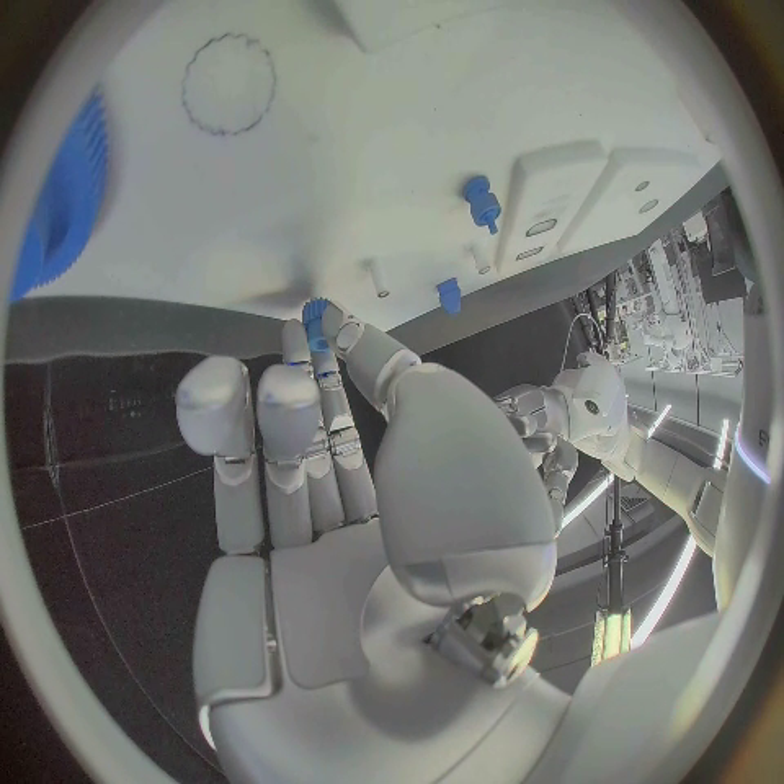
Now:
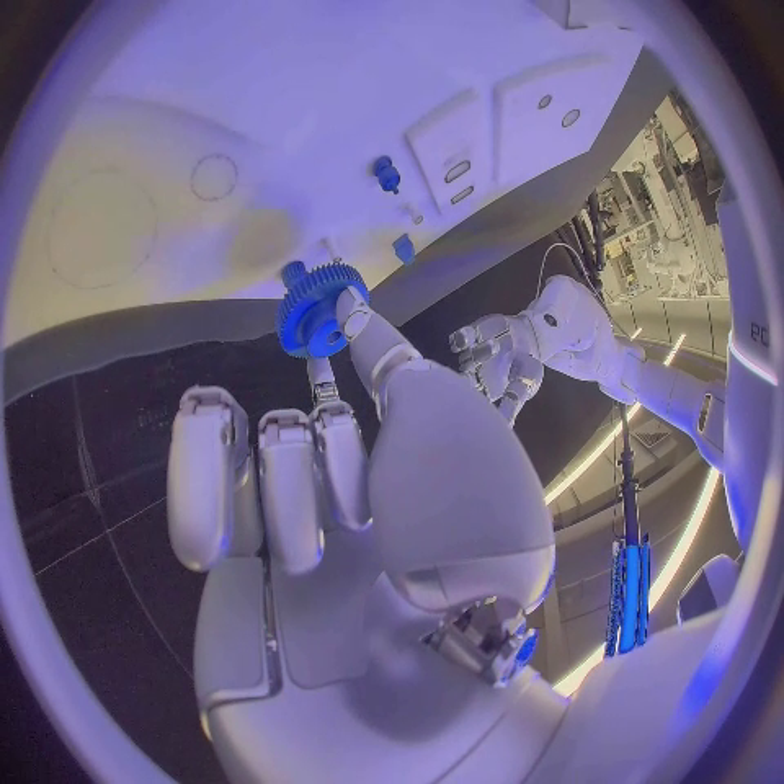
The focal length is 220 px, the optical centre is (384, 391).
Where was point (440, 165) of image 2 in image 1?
[532, 215]
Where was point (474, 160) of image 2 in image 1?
[560, 221]
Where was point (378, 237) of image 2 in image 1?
[427, 274]
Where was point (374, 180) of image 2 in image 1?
[462, 204]
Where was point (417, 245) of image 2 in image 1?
[462, 292]
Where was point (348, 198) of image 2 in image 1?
[421, 217]
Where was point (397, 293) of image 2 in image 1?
[416, 333]
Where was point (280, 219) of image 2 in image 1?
[324, 214]
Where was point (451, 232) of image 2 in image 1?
[494, 285]
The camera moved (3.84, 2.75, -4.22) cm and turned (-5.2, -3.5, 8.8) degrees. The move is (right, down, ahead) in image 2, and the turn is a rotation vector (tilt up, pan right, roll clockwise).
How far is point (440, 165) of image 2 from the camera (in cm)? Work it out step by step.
Match in image 1: (532, 215)
Lens distortion: too large to triangulate
Depth ≈ 12.7 cm
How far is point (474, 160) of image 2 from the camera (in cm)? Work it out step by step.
Match in image 1: (560, 221)
Lens distortion: too large to triangulate
Depth ≈ 13.1 cm
